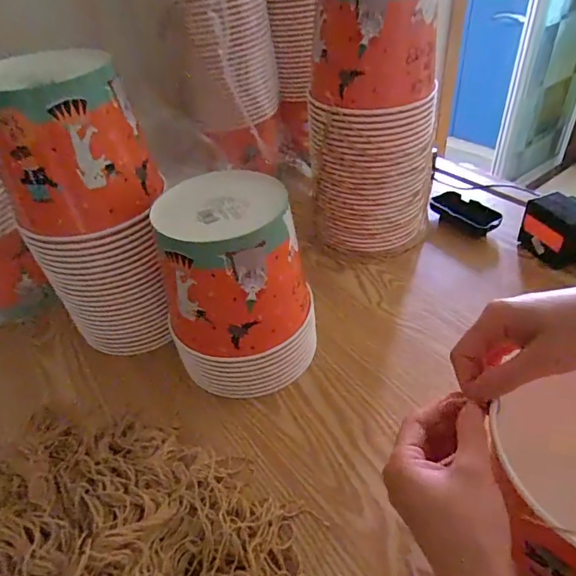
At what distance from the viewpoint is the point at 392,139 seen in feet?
1.804

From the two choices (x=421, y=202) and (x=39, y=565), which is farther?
(x=421, y=202)

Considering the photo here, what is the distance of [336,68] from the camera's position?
1.660 ft

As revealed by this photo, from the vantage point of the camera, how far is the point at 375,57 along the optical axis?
1.609ft

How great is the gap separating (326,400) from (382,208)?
0.283 metres

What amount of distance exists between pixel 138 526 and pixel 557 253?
0.580 m

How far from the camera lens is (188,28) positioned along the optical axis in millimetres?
613

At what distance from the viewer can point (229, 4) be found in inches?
24.39

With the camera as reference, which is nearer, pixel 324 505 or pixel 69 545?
pixel 69 545

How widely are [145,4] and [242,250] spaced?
1.430 ft

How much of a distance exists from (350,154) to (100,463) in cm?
44.6

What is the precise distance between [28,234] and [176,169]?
318mm

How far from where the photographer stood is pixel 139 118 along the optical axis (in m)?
0.686

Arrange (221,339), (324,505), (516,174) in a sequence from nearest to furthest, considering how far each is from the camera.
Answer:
(324,505) < (221,339) < (516,174)

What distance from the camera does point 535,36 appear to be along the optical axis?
5.676 ft

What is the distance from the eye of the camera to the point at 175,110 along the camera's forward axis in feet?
2.243

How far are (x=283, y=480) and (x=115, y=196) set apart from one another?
0.317m

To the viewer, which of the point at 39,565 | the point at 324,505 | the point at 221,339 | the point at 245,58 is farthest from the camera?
the point at 245,58

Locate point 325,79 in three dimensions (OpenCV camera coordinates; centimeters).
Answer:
(4.3, -23.9, 52.2)

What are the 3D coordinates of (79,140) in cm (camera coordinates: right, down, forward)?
(-18.5, -13.1, 39.6)

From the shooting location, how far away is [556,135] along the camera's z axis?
6.689ft

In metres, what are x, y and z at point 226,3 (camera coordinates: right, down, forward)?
(-0.084, -0.385, 0.617)

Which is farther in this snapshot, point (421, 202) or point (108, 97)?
point (421, 202)
